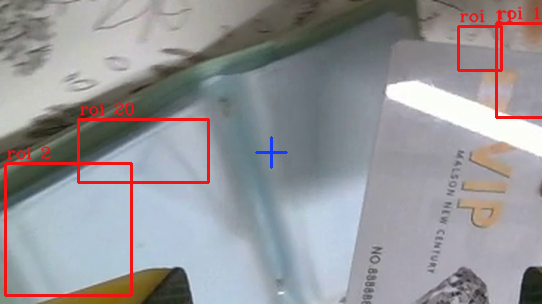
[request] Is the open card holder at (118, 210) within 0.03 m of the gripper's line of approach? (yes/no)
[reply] No.
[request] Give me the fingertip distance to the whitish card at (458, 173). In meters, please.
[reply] 0.059
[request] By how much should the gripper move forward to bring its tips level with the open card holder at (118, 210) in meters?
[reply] 0.044
